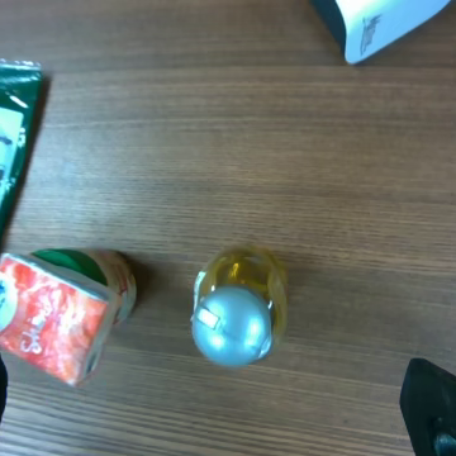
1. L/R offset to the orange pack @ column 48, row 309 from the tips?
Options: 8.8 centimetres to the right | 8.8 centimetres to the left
8.8 centimetres to the left
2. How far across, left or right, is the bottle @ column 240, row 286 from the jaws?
1.4 centimetres to the right
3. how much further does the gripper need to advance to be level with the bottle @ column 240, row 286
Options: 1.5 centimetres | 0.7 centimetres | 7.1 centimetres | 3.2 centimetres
7.1 centimetres
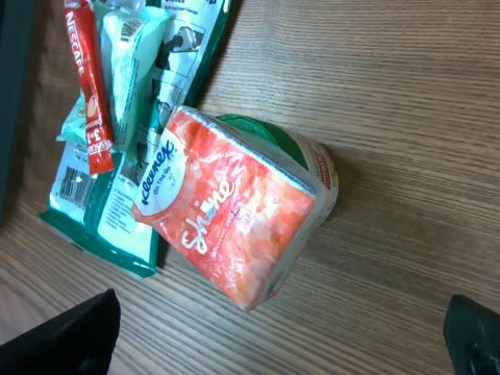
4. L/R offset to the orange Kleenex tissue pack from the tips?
1.6 centimetres to the left
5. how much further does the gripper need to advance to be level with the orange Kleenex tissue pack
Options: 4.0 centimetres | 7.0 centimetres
4.0 centimetres
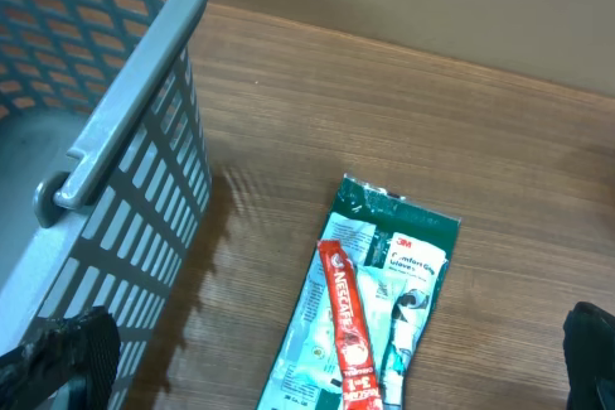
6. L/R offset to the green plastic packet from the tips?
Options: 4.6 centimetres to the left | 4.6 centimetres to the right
4.6 centimetres to the right
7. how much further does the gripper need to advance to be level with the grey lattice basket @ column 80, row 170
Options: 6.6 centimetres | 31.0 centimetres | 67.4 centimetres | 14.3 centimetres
6.6 centimetres
